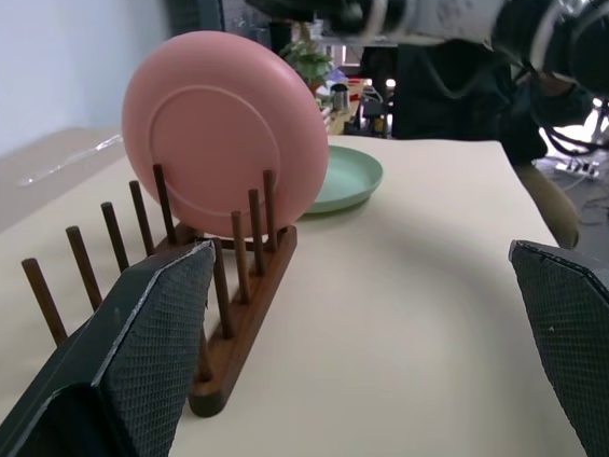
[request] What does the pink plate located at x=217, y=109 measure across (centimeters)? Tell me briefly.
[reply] Just about 17.5 centimetres.
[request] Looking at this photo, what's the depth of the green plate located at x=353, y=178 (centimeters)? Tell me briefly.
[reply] About 56.7 centimetres.
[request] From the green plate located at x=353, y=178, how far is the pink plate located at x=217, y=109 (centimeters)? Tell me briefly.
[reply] Straight line: 27.2 centimetres.
